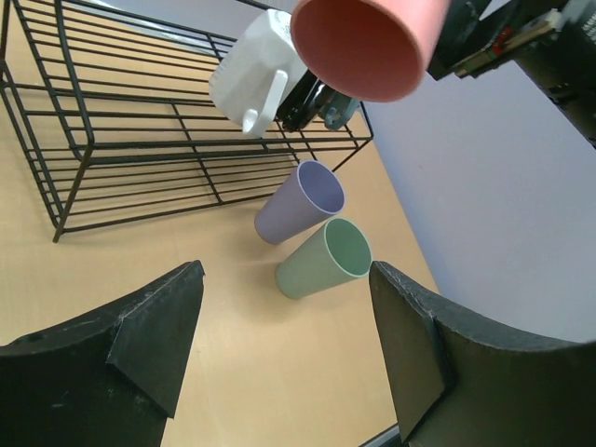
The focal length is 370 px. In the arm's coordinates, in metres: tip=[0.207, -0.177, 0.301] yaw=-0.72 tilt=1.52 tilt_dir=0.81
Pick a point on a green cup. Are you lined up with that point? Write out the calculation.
Green cup: at (315, 269)
Where the gripper would land if it went straight down: (106, 391)
Gap right in the image ≈ 0.190 m
Gap up in the image ≈ 0.156 m
Image right, in the arm's axes = (cos(yaw), sin(yaw)) = (cos(-0.72), sin(-0.72)) = (0.752, -0.659)
Image up, in the arm's axes = (-sin(yaw), cos(yaw)) = (0.659, 0.752)
Move = gap right × image right + gap up × image up = 0.190 × (0.752, -0.659) + 0.156 × (0.659, 0.752) = (0.246, -0.008) m
New position = tip + move = (0.207, -0.177) + (0.246, -0.008) = (0.453, -0.185) m
Distance to move = √(0.246² + (-0.008)²) = 0.246 m
Lined up (within 0.02 m)? 0.246 ≥ 0.02, so no
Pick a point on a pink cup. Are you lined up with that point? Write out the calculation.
Pink cup: at (369, 48)
Where the gripper would land if it went straight down: (106, 391)
Gap right in the image ≈ 0.027 m
Gap up in the image ≈ 0.136 m
Image right, in the arm's axes = (cos(yaw), sin(yaw)) = (cos(-0.72), sin(-0.72)) = (0.752, -0.659)
Image up, in the arm's axes = (-sin(yaw), cos(yaw)) = (0.659, 0.752)
Move = gap right × image right + gap up × image up = 0.027 × (0.752, -0.659) + 0.136 × (0.659, 0.752) = (0.110, 0.084) m
New position = tip + move = (0.207, -0.177) + (0.110, 0.084) = (0.317, -0.093) m
Distance to move = √(0.110² + 0.084²) = 0.138 m
Lined up (within 0.02 m)? 0.138 ≥ 0.02, so no
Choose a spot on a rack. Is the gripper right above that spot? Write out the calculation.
Rack: at (123, 135)
Where the gripper would land if it went straight down: (106, 391)
Gap right in the image ≈ -0.069 m (measured parallel to the ground, though from here the point appears right of the landing spot)
Gap up in the image ≈ 0.306 m
Image right, in the arm's axes = (cos(yaw), sin(yaw)) = (cos(-0.72), sin(-0.72)) = (0.752, -0.659)
Image up, in the arm's axes = (-sin(yaw), cos(yaw)) = (0.659, 0.752)
Move = gap right × image right + gap up × image up = -0.069 × (0.752, -0.659) + 0.306 × (0.659, 0.752) = (0.150, 0.276) m
New position = tip + move = (0.207, -0.177) + (0.150, 0.276) = (0.357, 0.099) m
Distance to move = √(0.150² + 0.276²) = 0.314 m
Lined up (within 0.02 m)? 0.314 ≥ 0.02, so no
